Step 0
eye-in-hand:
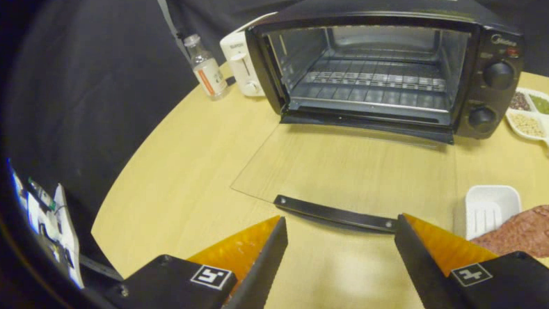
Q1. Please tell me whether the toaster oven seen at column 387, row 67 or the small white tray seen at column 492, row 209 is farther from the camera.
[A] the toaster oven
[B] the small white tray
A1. A

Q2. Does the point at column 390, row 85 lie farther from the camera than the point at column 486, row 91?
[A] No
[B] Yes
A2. B

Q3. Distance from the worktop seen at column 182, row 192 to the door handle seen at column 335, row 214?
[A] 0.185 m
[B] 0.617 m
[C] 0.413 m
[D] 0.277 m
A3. D

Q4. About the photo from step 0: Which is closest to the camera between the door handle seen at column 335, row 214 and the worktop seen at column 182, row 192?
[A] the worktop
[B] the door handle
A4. B

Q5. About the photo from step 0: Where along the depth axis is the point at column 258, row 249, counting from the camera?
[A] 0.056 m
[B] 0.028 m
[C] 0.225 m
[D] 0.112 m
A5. D

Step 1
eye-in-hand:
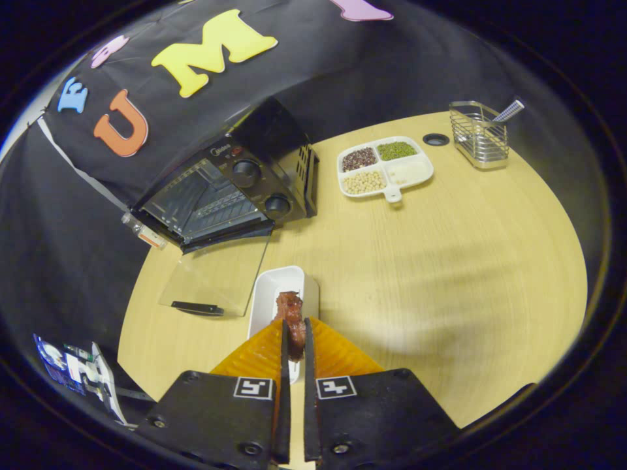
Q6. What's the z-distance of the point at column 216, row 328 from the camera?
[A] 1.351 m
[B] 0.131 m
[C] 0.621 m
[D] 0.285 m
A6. D

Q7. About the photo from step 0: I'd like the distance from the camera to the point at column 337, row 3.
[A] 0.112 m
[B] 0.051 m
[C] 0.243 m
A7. C

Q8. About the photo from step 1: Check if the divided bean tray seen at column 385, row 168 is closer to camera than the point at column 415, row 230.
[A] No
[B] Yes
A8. A

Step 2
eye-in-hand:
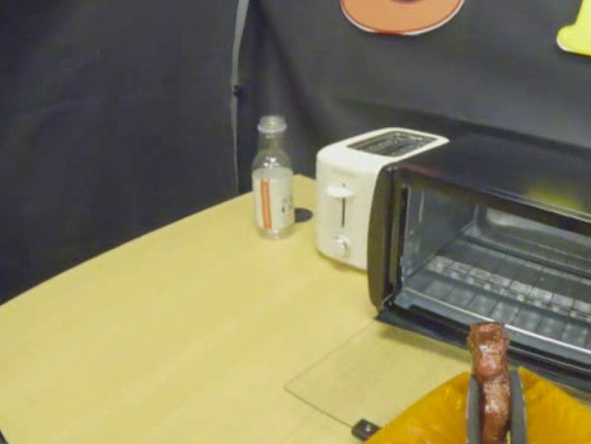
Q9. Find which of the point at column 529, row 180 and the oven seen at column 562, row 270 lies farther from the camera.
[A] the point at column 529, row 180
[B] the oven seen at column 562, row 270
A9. B

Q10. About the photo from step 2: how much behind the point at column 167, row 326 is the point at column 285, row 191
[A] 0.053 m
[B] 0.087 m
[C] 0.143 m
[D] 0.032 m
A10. C

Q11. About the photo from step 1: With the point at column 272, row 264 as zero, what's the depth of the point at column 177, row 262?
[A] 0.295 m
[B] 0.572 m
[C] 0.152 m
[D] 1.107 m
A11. C

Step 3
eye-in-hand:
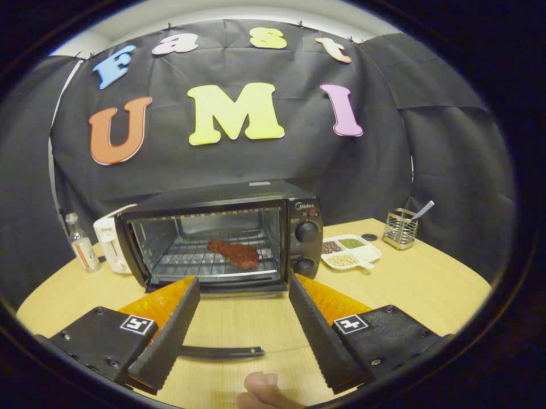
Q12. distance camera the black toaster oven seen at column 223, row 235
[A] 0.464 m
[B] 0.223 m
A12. A

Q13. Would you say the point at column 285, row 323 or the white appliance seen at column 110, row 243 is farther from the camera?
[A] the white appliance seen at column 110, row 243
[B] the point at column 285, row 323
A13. A

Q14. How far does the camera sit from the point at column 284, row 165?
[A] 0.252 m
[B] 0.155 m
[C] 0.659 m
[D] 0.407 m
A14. C

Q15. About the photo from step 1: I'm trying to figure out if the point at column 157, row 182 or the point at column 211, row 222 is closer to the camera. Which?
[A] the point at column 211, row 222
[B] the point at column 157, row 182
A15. B

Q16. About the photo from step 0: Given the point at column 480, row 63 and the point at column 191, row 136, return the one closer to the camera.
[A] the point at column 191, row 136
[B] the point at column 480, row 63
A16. B

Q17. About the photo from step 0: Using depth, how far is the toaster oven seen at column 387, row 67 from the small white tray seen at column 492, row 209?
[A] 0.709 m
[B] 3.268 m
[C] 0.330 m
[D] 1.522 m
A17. C

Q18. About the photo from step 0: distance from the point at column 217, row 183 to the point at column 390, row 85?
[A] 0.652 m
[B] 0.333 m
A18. B

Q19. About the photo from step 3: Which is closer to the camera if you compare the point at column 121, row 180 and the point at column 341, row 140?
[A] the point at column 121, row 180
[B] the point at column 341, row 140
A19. A

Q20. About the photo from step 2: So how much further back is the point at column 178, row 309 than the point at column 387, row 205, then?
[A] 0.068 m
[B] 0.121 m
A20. B

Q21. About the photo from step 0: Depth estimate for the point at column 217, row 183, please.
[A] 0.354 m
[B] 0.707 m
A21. A

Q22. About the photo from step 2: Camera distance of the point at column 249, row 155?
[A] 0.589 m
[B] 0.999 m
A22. B

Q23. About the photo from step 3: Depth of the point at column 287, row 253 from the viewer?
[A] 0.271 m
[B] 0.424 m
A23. A

